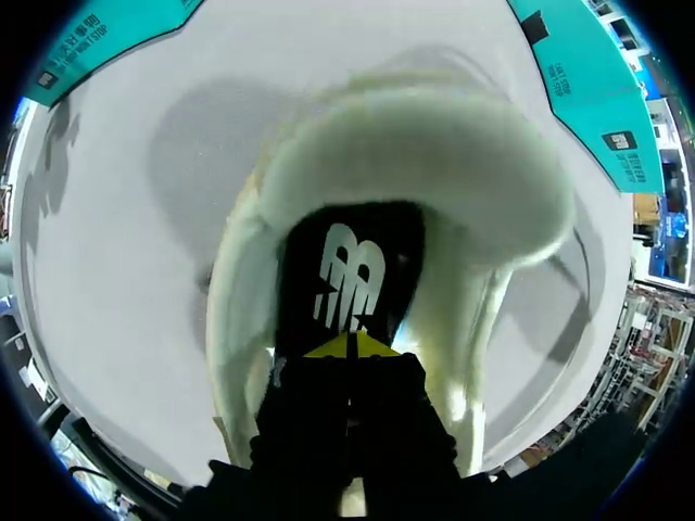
Work out how far the point at 201,403 is from the camera's viewpoint.
A. 5.1 inches
B. 11.0 inches
A
Which one is more distant from the lens: the point at 169,243 or the point at 504,98?
A. the point at 504,98
B. the point at 169,243
A
Of the point at 200,355 and the point at 525,282, which lies nearer to the camera?
A. the point at 200,355
B. the point at 525,282
A
Report the depth value at the point at 158,213.
A. 4.4 inches
B. 8.1 inches
A
What is the distance between the camera and the point at 240,168?
A. 14.2 inches
B. 2.7 inches
C. 4.7 inches
D. 8.2 inches
C
Distance between the point at 158,213 and the point at 525,282 please
A. 1.4 inches
B. 11.7 inches
C. 5.8 inches
D. 2.9 inches
B
